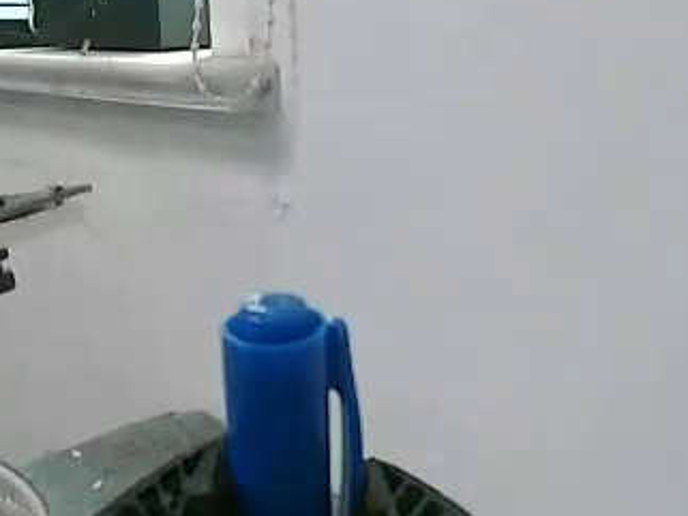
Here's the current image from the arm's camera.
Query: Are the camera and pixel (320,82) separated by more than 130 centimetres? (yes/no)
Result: No
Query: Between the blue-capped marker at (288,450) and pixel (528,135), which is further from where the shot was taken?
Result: Pixel (528,135)
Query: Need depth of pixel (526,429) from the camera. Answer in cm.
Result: Roughly 49.8 centimetres
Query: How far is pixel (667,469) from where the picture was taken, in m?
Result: Roughly 0.443 metres
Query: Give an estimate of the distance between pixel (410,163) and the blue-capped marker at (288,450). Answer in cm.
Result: Roughly 41.2 centimetres
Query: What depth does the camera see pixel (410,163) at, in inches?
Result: Roughly 20.5 inches
